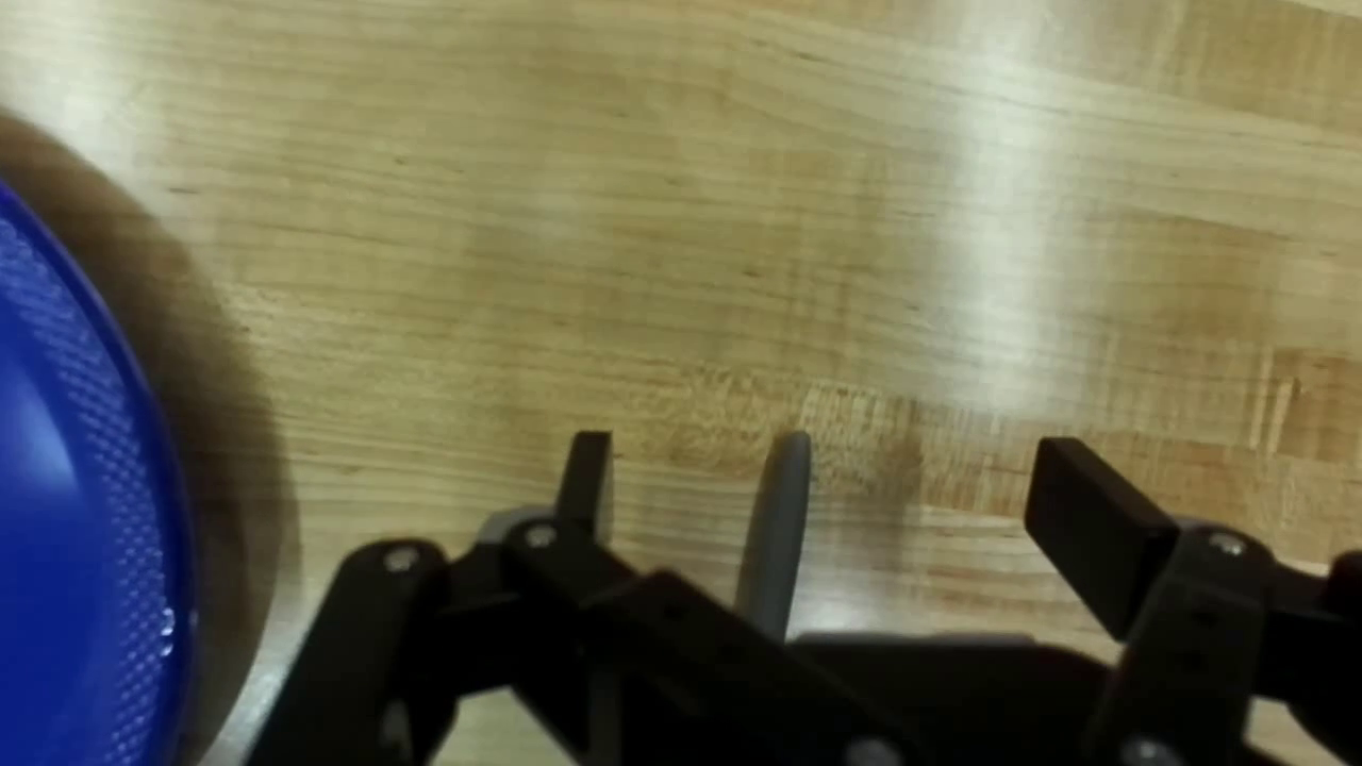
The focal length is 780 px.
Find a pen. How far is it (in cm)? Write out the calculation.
Position in the image: (780, 532)
Edge pixels: (748, 528), (804, 538)
Apparent span = sqrt((804 - 748)**2 + (538 - 528)**2) = 57 px
Physical span ~ 1.3 cm
Depth = focal length * physical span / apparent span = 780 * 1.3 / 57 = 17.8 cm
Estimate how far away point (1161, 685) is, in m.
0.079
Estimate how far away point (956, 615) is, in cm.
19.5
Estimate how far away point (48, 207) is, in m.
0.167
